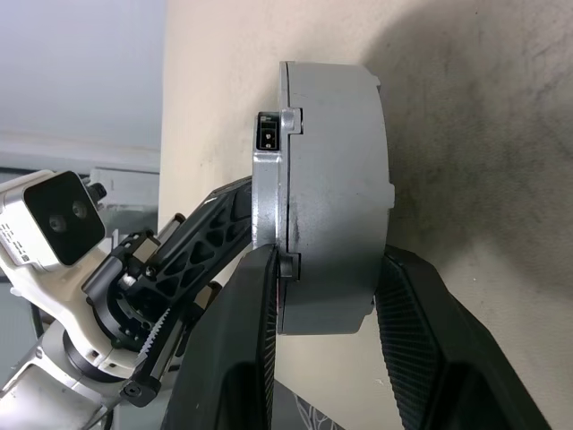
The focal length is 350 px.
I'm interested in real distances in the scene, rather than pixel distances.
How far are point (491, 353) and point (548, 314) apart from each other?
3.8 centimetres

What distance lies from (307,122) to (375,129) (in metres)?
0.02

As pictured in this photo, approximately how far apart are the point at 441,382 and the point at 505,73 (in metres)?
0.08

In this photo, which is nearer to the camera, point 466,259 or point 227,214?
point 466,259

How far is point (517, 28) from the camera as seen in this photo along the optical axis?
0.292ft

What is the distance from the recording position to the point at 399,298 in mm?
73

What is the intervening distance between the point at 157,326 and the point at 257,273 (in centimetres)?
10.3

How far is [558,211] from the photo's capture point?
8.2cm

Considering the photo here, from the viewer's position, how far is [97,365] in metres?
0.17

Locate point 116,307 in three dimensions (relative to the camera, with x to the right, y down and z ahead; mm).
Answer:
(-77, 43, 163)

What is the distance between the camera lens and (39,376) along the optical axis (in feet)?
0.60

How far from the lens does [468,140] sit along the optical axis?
101mm

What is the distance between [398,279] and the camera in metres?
0.07

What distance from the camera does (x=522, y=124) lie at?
88 millimetres

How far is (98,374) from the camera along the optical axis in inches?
7.13

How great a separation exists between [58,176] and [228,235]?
0.08 metres

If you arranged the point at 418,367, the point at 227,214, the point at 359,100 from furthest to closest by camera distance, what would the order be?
the point at 227,214
the point at 359,100
the point at 418,367

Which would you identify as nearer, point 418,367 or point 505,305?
point 418,367

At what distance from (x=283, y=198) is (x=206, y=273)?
0.09 m

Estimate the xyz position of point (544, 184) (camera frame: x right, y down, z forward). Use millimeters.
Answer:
(63, -7, 84)

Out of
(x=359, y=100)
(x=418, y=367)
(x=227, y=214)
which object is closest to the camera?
(x=418, y=367)

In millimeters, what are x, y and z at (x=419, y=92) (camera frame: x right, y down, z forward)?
(46, -41, 117)
